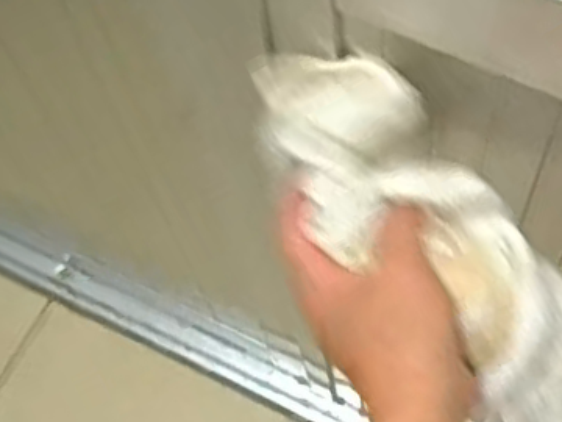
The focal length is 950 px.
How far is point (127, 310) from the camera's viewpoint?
4.055 feet

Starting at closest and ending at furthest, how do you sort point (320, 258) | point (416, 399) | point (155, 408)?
point (416, 399), point (320, 258), point (155, 408)

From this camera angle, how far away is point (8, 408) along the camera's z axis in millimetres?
1232

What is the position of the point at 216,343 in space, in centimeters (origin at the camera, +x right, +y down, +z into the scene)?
(-8.2, 16.9, 123.3)

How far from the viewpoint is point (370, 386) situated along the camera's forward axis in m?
0.384

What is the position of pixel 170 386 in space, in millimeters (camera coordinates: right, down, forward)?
(-136, 219, 1203)

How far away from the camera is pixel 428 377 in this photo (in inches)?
14.56

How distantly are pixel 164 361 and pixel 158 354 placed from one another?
14 millimetres

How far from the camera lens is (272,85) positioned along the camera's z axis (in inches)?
17.60

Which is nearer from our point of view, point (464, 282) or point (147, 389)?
point (464, 282)

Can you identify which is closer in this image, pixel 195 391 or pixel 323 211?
pixel 323 211

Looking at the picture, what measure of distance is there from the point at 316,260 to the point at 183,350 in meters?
0.838

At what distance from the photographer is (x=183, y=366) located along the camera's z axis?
121.4 centimetres

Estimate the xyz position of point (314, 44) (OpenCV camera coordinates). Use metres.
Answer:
(0.016, -0.080, 0.453)

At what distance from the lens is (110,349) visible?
1.224 m

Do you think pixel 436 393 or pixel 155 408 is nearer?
pixel 436 393

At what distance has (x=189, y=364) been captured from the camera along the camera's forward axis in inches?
47.99

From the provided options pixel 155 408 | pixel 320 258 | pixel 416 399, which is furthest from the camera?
pixel 155 408

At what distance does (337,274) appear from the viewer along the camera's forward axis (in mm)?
401

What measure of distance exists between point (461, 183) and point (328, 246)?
0.066 meters

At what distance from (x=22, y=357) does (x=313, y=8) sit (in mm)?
933

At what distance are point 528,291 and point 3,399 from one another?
97.5cm

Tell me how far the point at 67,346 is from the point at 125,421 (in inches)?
4.93
